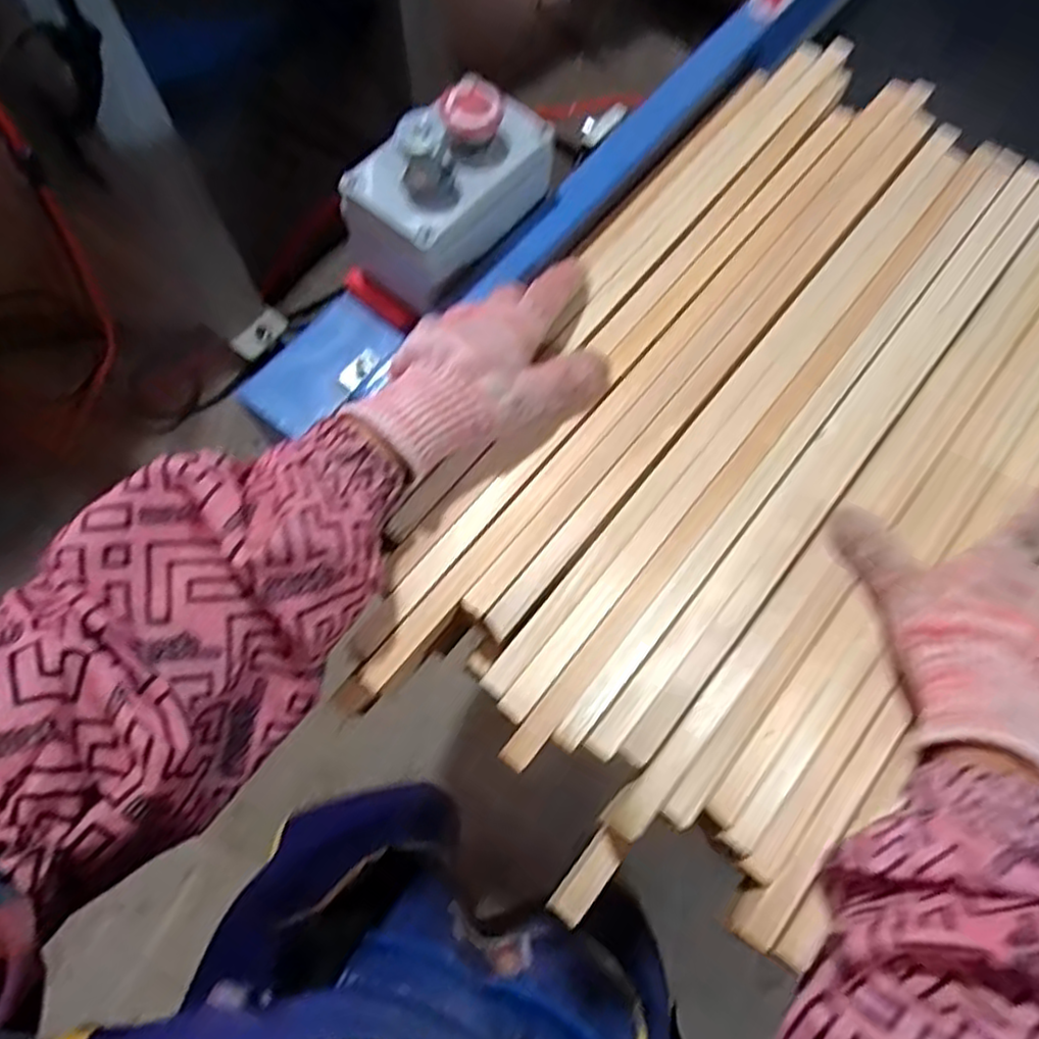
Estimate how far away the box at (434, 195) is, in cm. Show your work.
Edges: (360, 270), (527, 106)
Physical size ~ 15.3 cm
Apparent size = sqrt((527 - 360)**2 + (270 - 106)**2) = 234 px
Focal length ~ 710 px
Depth = focal length * physical size / apparent size = 710 * 15.3 / 234 = 46.4 cm
